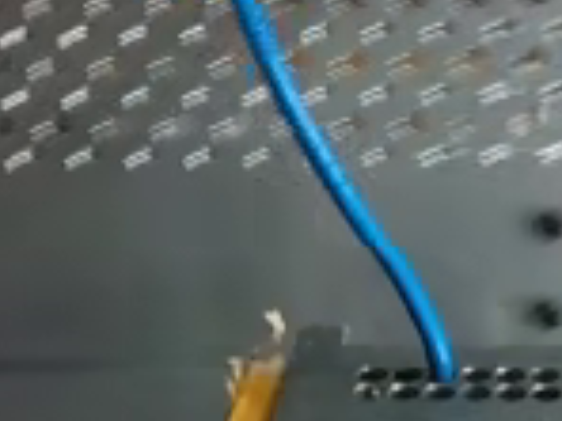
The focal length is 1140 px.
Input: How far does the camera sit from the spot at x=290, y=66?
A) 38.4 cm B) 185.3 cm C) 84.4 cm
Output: A
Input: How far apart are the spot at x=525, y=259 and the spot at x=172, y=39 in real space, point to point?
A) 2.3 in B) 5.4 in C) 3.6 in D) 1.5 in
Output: B
